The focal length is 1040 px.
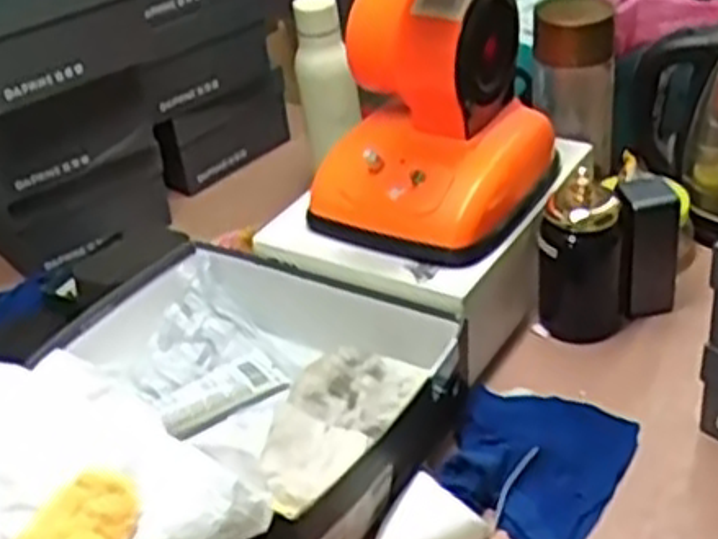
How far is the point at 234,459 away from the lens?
27.17 inches

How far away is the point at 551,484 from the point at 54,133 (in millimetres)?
585

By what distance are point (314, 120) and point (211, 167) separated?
6.85 inches

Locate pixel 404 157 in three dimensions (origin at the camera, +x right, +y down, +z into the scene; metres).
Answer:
(0.041, -0.099, 0.918)

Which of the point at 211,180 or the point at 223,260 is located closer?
the point at 223,260

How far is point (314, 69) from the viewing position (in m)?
1.106

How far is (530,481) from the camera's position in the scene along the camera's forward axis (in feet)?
2.678

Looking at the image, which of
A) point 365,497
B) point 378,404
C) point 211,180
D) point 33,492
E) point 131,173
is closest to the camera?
point 33,492

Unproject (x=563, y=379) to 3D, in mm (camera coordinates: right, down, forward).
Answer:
(181, 98, 913)

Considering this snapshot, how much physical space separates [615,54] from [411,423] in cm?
43.9

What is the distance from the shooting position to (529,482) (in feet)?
2.675

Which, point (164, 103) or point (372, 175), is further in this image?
point (164, 103)

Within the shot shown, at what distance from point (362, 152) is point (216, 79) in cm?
33.1

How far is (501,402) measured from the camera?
2.916 feet

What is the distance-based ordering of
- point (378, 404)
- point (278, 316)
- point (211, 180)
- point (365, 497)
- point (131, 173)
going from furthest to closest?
point (211, 180)
point (131, 173)
point (278, 316)
point (378, 404)
point (365, 497)

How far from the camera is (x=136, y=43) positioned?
3.452ft

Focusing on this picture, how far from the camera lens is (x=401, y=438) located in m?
0.829

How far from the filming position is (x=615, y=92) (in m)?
1.009

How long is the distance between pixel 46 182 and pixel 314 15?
0.319 m

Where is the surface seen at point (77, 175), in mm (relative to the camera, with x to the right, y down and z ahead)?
(-287, -96, 1080)

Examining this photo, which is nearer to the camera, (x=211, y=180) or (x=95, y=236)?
(x=95, y=236)

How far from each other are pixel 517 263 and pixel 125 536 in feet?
1.445

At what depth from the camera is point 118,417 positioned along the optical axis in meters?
0.708
